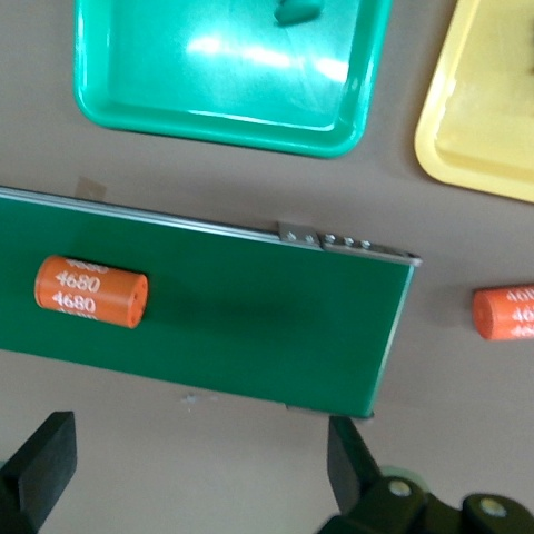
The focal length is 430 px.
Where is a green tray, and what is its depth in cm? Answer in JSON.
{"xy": [210, 90], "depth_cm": 38.3}
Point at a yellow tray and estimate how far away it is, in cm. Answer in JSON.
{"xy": [498, 146], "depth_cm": 36.9}
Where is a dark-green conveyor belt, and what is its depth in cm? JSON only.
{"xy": [254, 313], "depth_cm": 37.0}
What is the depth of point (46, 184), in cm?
43.0
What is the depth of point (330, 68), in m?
0.366
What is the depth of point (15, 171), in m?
0.429
